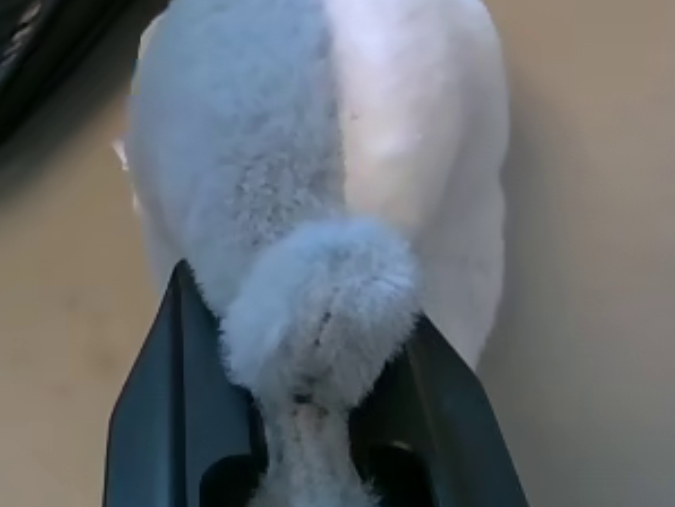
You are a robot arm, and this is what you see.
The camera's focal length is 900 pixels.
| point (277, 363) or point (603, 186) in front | Point (277, 363) |
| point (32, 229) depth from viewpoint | 19.4 centimeters |
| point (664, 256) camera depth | 17.6 centimeters |
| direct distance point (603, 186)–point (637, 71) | 2.4 centimeters |
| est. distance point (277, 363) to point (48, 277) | 11.5 centimeters |
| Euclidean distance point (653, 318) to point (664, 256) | 1.2 centimeters |
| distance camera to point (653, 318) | 17.6 centimeters |
